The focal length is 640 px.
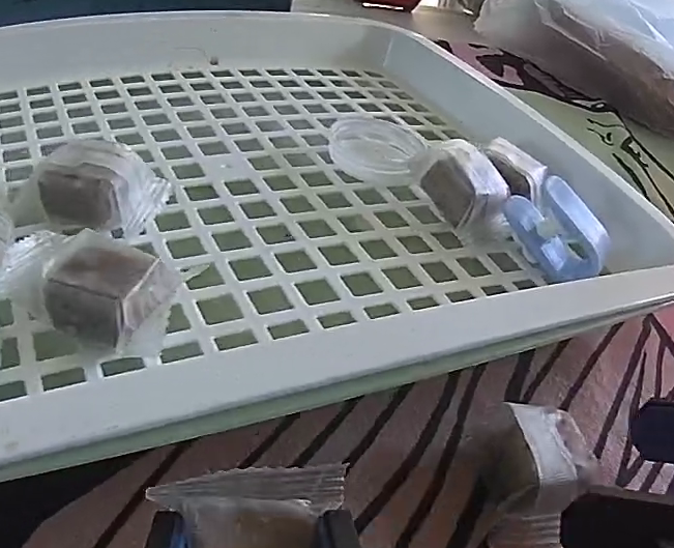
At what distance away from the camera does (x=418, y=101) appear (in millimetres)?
344

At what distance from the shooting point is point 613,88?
1.495 ft

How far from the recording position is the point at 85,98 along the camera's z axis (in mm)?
275

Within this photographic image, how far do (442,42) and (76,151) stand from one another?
0.347m

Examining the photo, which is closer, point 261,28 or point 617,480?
point 617,480

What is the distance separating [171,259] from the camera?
19.3 cm

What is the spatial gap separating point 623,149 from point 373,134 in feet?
0.695

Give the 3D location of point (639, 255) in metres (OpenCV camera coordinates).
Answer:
(0.127, -0.011, 0.246)

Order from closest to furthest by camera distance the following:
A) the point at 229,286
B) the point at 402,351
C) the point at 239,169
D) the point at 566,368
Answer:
the point at 402,351
the point at 229,286
the point at 566,368
the point at 239,169

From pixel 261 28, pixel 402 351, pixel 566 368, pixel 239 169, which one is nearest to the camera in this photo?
pixel 402 351

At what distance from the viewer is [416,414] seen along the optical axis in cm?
18.1

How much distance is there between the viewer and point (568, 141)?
28.3 cm

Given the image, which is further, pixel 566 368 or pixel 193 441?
pixel 566 368

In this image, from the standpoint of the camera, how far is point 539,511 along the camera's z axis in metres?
0.146

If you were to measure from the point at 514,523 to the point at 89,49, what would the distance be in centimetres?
28.3

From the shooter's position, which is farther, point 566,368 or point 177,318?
point 566,368

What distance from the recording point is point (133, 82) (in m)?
0.296

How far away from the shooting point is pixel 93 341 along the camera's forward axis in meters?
0.154

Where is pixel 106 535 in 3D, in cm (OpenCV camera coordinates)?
(-5.2, 5.9, 13.0)

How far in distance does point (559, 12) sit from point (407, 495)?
0.439 meters

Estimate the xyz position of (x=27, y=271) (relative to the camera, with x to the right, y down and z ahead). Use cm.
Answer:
(-7.8, -0.2, 14.9)

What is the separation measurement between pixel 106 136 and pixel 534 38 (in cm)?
37.2

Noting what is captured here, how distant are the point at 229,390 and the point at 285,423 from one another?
48 millimetres
